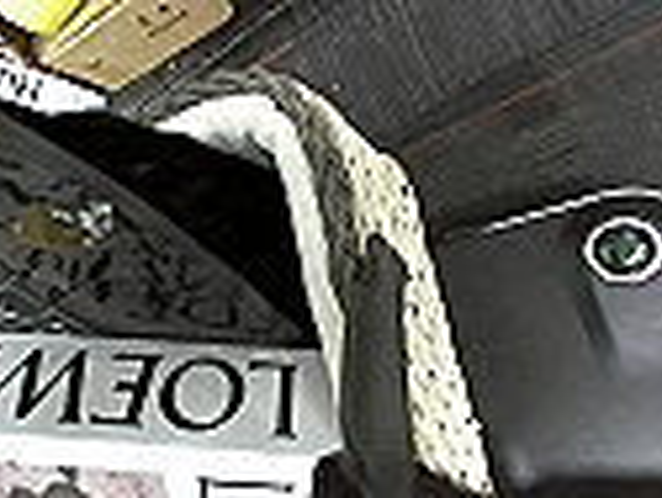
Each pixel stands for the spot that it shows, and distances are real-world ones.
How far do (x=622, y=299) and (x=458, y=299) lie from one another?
0.446 feet

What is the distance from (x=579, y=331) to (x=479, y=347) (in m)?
0.086

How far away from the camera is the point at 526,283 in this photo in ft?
1.486

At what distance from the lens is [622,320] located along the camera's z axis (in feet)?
1.360

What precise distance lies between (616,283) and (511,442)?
169 millimetres

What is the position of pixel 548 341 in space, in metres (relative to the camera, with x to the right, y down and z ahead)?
(0.196, 0.084, 0.437)

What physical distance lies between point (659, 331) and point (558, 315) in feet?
0.238

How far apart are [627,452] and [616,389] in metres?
0.051

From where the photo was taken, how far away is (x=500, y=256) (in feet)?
1.532

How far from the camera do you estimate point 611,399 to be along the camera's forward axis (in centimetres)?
40.9

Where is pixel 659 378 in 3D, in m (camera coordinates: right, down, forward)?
(0.265, 0.106, 0.398)

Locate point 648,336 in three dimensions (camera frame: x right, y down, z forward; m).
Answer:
(0.261, 0.072, 0.404)

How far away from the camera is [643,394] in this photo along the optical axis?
1.313ft

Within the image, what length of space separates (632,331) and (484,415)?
0.478 ft

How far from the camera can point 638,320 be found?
40.9cm

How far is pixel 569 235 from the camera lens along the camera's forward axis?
0.442 metres

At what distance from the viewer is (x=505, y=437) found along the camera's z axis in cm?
44.0

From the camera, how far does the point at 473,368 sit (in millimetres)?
461
